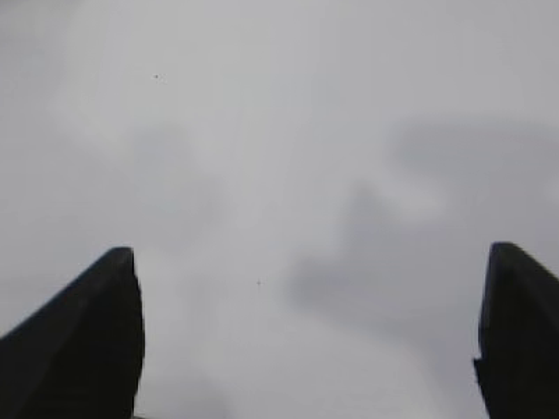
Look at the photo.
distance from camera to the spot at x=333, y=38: 17.3 in.
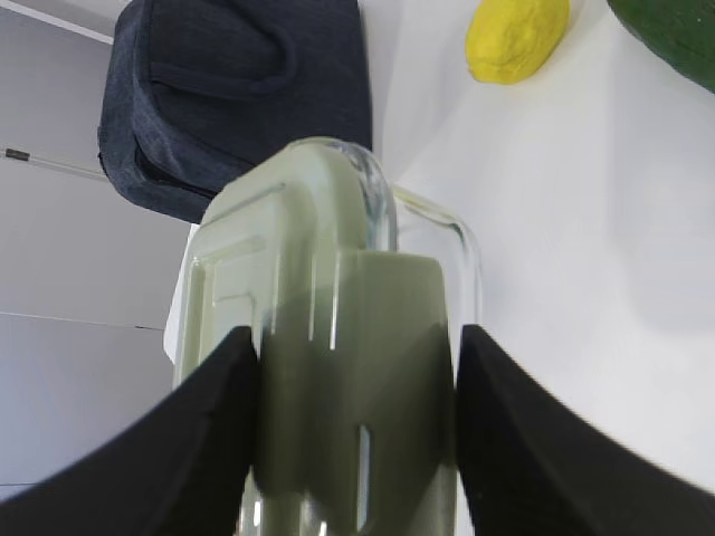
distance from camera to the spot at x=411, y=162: 16.9 in.
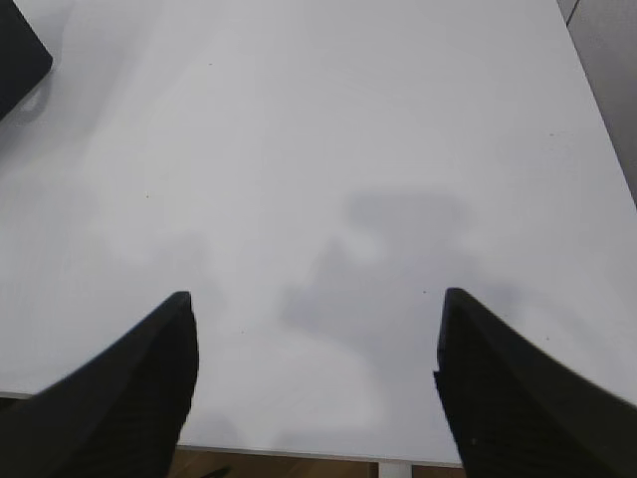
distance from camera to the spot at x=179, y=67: 20.0 in.
